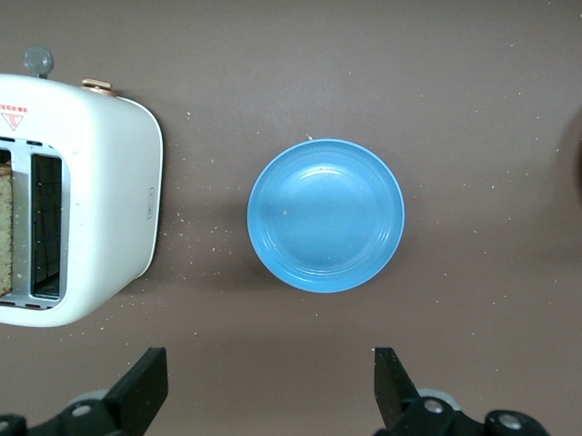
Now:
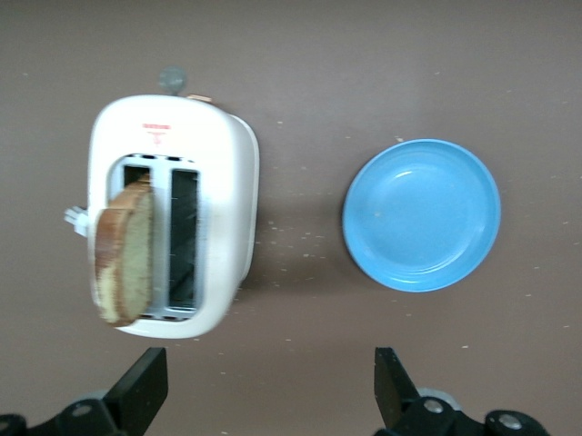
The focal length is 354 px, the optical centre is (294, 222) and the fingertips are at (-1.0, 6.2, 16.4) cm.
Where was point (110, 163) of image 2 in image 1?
out of view
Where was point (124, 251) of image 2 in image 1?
out of view
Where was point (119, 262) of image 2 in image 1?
out of view
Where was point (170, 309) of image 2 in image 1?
[33, 297]
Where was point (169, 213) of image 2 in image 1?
[30, 199]
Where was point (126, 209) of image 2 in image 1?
out of view
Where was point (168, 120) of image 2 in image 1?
[25, 102]
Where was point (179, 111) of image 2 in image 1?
[38, 93]
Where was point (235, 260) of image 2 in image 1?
[103, 250]
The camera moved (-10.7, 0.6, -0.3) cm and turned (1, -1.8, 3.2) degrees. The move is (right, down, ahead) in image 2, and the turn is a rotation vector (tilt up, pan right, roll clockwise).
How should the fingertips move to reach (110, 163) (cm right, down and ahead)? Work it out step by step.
Same point in image 1: out of view, so can't triangulate
Depth by eye ≈ 29.6 cm
Right of the camera = (x − centre x) × depth / focal length = (110 − 294) × 29.6 / 354 = -15.4 cm
Down from the camera = (y − centre y) × depth / focal length = (163 − 222) × 29.6 / 354 = -4.9 cm
Offset = (right, down, depth) − fingertips = (-15.4, -4.9, 29.6) − (-1.0, 6.2, 16.4) = (-14.4, -11.1, 13.2) cm
Would closing now pinch that exact spot? no
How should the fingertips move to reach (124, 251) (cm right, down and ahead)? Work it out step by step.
Same point in image 1: out of view, so can't triangulate
Depth by eye ≈ 25.4 cm
Right of the camera = (x − centre x) × depth / focal length = (124 − 294) × 25.4 / 354 = -12.2 cm
Down from the camera = (y − centre y) × depth / focal length = (251 − 222) × 25.4 / 354 = 2.1 cm
Offset = (right, down, depth) − fingertips = (-12.2, 2.1, 25.4) − (-1.0, 6.2, 16.4) = (-11.2, -4.1, 9.0) cm
Would closing now pinch that exact spot? no
